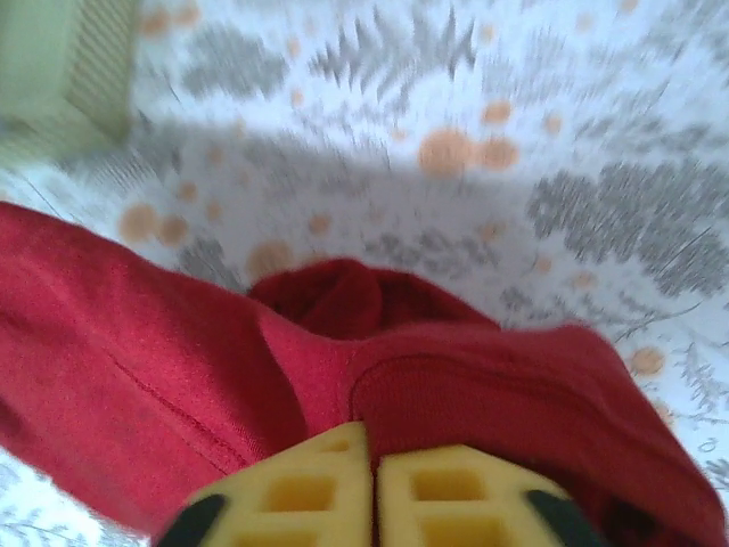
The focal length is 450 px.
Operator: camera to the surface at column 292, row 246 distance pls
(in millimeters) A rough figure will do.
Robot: About 376 millimeters
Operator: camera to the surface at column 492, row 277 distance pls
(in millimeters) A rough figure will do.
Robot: About 333 millimeters
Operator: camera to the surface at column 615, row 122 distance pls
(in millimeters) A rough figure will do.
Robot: About 343 millimeters
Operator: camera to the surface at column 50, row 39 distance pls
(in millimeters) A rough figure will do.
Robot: About 515 millimeters
